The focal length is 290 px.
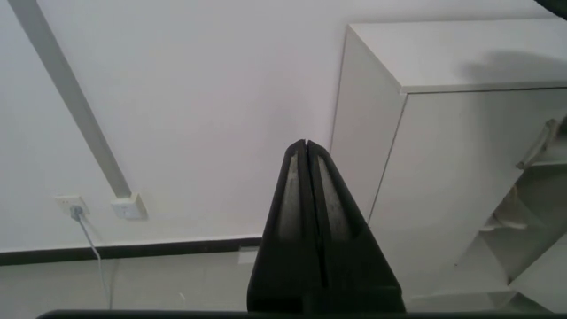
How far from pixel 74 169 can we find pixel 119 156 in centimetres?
12.8

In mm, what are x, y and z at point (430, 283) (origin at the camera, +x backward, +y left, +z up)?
(-690, -356, -288)

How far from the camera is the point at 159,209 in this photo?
823 millimetres

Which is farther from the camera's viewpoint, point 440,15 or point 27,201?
point 27,201

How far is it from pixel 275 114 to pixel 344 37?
0.209m

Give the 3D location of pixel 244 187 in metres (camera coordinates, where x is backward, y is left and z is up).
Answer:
(-0.788, 0.100, -0.066)

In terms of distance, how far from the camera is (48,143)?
2.158 feet

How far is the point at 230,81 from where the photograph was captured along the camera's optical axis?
1.926 feet

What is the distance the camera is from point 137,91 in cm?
58.6

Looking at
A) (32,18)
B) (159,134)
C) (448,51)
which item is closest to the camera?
(448,51)

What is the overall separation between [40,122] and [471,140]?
2.654 ft

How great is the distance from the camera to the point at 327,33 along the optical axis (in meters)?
0.541

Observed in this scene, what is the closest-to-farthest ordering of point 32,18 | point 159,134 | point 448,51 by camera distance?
point 448,51 → point 32,18 → point 159,134

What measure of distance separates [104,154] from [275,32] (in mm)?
474

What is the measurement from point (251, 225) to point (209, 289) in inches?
9.10

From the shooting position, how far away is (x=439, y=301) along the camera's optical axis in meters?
0.839

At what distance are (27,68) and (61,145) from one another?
0.603ft

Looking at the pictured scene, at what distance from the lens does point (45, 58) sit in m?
0.521

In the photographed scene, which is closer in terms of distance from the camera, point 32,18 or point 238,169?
point 32,18

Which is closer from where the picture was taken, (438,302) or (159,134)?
(159,134)

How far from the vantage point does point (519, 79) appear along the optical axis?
33.6cm

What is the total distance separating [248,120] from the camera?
25.62 inches

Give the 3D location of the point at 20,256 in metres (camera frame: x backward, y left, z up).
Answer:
(-0.921, 0.830, -0.298)
